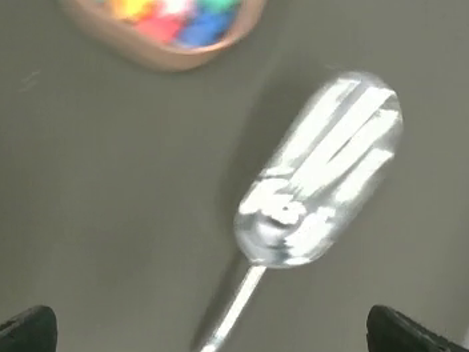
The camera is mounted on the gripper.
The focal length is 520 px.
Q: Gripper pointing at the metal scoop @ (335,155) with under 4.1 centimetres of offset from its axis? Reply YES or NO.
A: NO
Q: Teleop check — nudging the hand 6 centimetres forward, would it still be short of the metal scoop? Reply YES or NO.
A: YES
